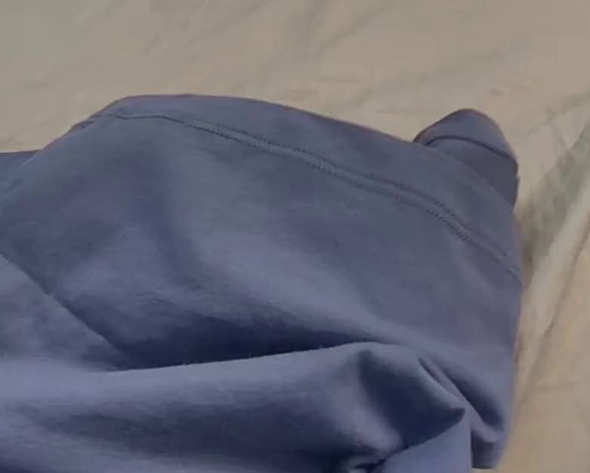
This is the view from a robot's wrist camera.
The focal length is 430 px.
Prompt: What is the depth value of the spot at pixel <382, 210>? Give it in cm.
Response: 11.4 cm

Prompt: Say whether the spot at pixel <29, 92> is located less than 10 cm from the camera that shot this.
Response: No

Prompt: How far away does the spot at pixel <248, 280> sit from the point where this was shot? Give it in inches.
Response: 4.0 in

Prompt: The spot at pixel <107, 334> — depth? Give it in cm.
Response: 10.9 cm

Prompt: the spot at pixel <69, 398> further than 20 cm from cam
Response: No

